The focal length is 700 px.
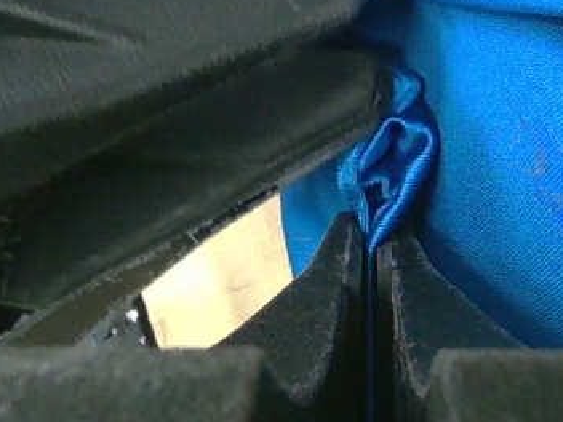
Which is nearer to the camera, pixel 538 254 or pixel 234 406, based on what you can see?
pixel 234 406

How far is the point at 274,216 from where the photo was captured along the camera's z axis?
0.687 feet

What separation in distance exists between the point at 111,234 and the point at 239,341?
0.048m

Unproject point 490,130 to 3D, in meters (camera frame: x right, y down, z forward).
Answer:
(0.035, -0.013, 0.112)

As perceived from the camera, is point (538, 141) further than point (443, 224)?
No

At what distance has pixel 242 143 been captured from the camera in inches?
4.97

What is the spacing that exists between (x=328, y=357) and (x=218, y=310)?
0.605ft

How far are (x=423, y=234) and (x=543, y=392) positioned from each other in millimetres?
100

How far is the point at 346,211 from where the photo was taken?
0.466 feet

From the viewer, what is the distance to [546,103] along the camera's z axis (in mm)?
101

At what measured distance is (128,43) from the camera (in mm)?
103

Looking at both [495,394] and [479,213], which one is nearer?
[495,394]

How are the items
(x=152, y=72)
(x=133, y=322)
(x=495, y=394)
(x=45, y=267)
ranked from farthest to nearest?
1. (x=133, y=322)
2. (x=45, y=267)
3. (x=152, y=72)
4. (x=495, y=394)

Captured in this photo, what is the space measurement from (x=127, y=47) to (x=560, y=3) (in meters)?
0.062

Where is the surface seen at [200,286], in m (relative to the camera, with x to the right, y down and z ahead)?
(-0.029, 0.028, 0.267)

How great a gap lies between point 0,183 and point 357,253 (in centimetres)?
5.5

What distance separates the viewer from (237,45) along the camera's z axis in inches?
3.95

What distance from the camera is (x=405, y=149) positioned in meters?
0.125

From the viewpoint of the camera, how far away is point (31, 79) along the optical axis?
103 millimetres

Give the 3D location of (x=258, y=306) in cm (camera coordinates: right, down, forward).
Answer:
(-0.7, 3.0, 22.8)

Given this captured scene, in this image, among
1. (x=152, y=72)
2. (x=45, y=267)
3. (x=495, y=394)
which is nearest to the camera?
(x=495, y=394)

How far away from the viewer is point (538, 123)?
103mm
